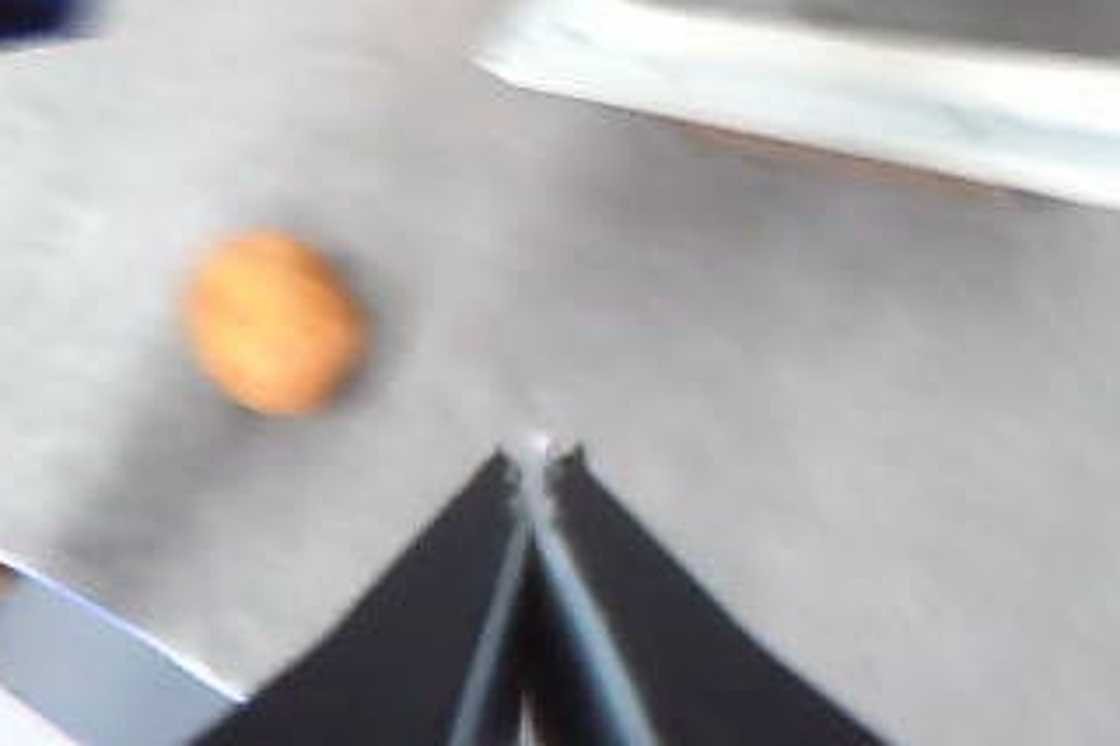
Which is nearer in depth, the dark grey table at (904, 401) or the potato? Use a full sentence.
Answer: Of the potato and the dark grey table, the one nearer the lens is the dark grey table.
The potato — how wide is it in reality? Tell me briefly.
Answer: The potato is approximately 7.7 centimeters in width.
In the actual world, the dark grey table is how far from the potato at (278, 323)? Use a full sentence.
Answer: The dark grey table and the potato are 23.9 centimeters apart.
